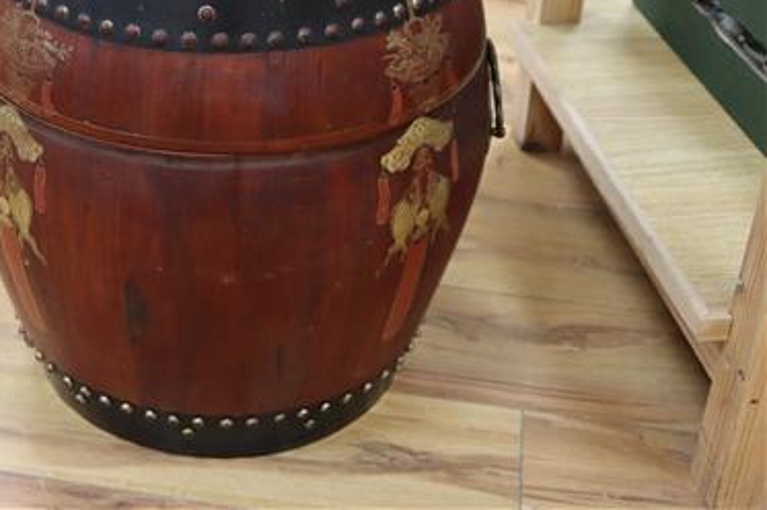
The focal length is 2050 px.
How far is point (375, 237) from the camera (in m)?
1.535
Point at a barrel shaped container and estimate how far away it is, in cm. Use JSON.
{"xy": [225, 116], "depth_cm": 145.9}
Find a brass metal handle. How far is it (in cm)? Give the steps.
Pixel: (494, 91)
Opposite edges: (490, 40), (500, 136)
Span in pixels = √((500 − 490)² + (136 − 40)²) = 97 px
Real span ≈ 7.9 cm
Distance from the camera = focal length × real span ÷ span in pixels = 2050 × 7.9 ÷ 97 = 167.0 cm
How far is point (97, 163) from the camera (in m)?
1.492
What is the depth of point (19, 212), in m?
1.568
